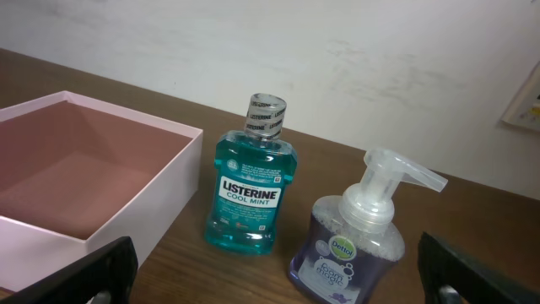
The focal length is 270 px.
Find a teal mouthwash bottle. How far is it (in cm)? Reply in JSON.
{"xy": [256, 157], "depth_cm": 23.8}
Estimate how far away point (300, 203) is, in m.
0.40
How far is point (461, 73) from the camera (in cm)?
50.8
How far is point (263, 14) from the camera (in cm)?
53.7
